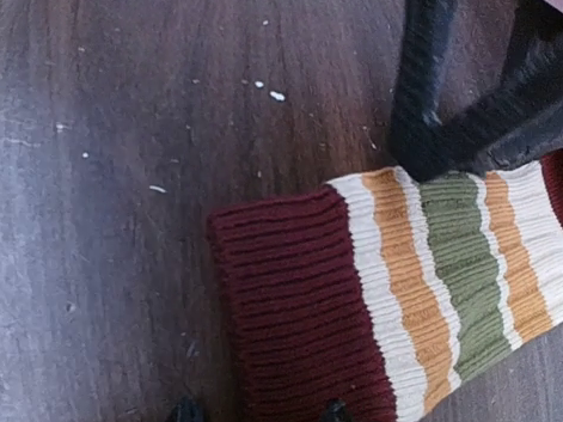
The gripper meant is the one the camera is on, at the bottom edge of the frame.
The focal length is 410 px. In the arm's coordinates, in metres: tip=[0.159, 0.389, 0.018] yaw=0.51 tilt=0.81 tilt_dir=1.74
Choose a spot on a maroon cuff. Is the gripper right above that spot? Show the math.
Maroon cuff: pixel (301, 311)
Spot straight below the gripper: (252, 413)
Gap right in the picture ≈ 0.013 m
Gap up in the picture ≈ 0.028 m
Picture right, in the arm's axes = (cos(yaw), sin(yaw)) = (cos(0.51), sin(0.51)) = (0.873, 0.488)
Picture up, in the arm's axes = (-sin(yaw), cos(yaw)) = (-0.488, 0.873)
Move = gap right × picture right + gap up × picture up = 0.013 × (0.873, 0.488) + 0.028 × (-0.488, 0.873) = (-0.002, 0.031) m
Target = tip + move = (0.159, 0.389) + (-0.002, 0.031) = (0.157, 0.420) m
Distance to move = √((-0.002)² + 0.031²) = 0.031 m
Lined up (within 0.02 m)? 0.031 ≥ 0.02, so no
